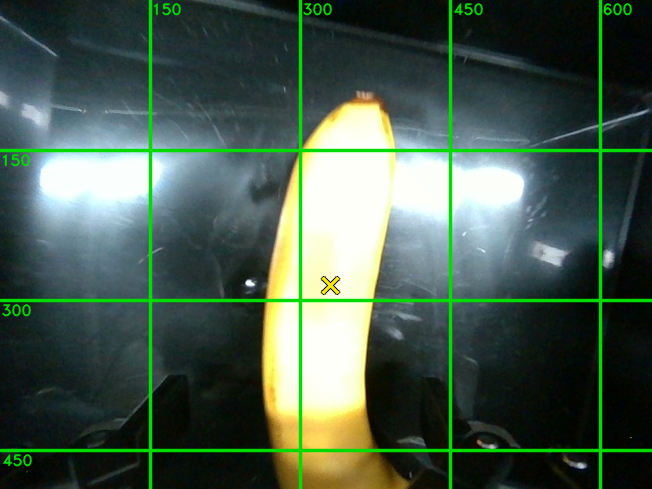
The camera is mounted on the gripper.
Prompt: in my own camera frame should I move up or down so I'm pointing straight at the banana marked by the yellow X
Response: up

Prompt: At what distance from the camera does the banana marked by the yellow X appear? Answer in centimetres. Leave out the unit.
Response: 12.0

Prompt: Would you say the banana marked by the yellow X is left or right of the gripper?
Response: right

